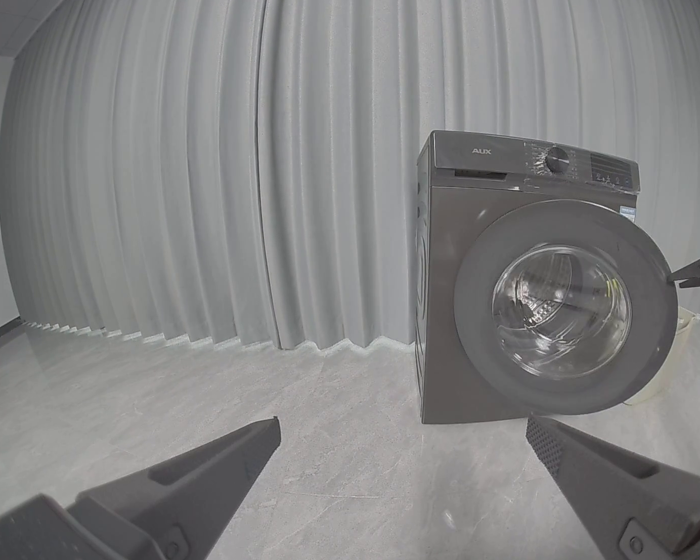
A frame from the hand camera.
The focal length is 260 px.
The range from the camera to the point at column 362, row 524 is eighteen inches.
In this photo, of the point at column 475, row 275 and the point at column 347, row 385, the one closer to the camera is the point at column 475, row 275.
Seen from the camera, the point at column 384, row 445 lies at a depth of twenty-seven inches.
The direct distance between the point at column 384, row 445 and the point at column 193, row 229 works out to forty-seven inches.
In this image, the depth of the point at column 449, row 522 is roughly seventeen inches.
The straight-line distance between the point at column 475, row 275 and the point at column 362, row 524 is twenty-five inches.
